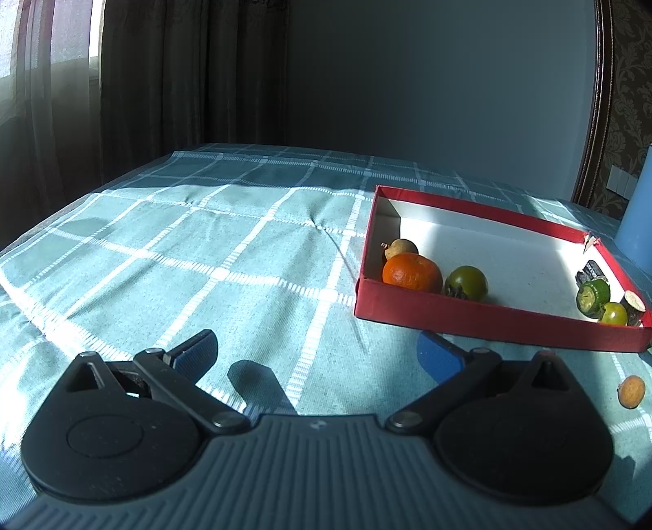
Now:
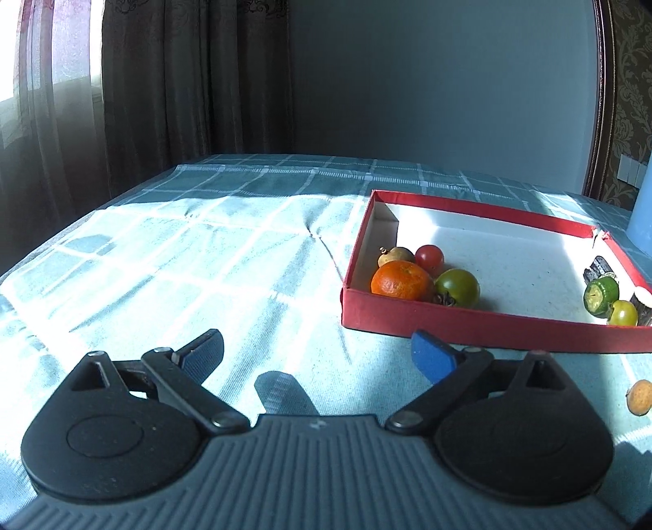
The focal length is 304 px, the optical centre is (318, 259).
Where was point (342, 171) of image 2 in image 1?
[342, 166]
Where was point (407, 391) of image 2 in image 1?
[421, 380]
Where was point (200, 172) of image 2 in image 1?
[198, 160]
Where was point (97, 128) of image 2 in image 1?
[92, 111]
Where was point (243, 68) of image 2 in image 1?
[240, 59]
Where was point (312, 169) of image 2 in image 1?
[311, 162]
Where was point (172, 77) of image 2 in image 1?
[171, 63]
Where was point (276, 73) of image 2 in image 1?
[273, 65]
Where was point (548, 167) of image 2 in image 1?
[538, 173]
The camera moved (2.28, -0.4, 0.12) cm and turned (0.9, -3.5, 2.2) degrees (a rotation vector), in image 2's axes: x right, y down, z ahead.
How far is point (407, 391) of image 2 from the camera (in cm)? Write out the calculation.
Same point in image 1: (421, 380)
Lens distortion: too large to triangulate
Depth by eye ≈ 15.6 cm
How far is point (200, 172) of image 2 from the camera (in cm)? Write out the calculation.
Same point in image 1: (198, 160)
Lens distortion: too large to triangulate
Depth by eye ≈ 53.5 cm
